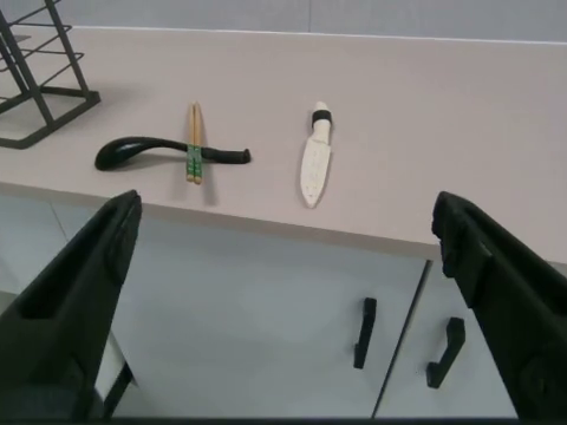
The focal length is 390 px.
What's the 3D distance the spot at pixel (315, 37) to the spoon at (116, 151)? Answer: 56.3 centimetres
Compute the depth of the spoon at (116, 151) in camera coordinates. Answer: 39.2 centimetres
closer to camera: the spot at pixel (527, 288) or the spot at pixel (315, 37)? Answer: the spot at pixel (527, 288)
Camera distance of the spot at pixel (180, 188)? Answer: 37.8 centimetres
What's the depth of the spot at pixel (378, 194) in this frame? Answer: 37.3 centimetres
